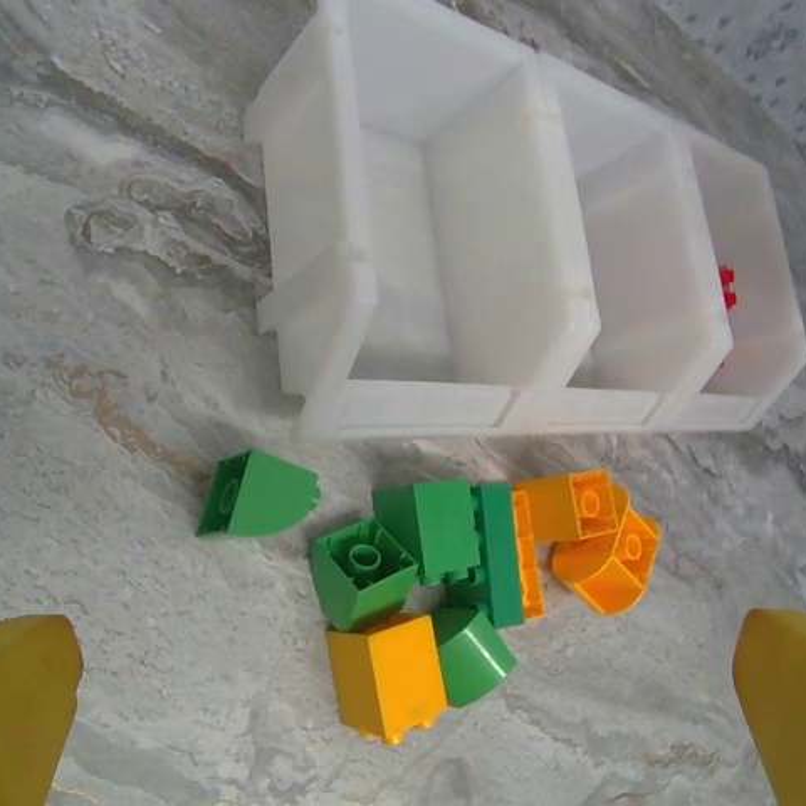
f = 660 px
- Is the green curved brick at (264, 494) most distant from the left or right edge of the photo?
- Right
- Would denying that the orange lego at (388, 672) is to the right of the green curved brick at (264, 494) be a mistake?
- Yes
